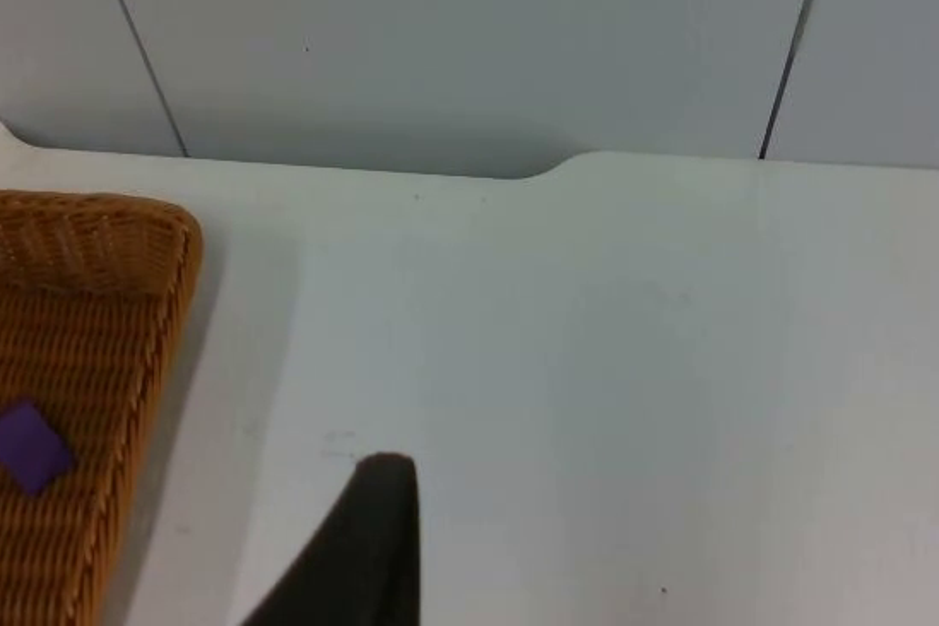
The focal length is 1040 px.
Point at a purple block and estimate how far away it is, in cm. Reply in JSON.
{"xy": [17, 437], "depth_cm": 55.6}
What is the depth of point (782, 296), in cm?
62.7
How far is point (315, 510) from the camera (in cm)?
56.1
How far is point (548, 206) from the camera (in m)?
0.678
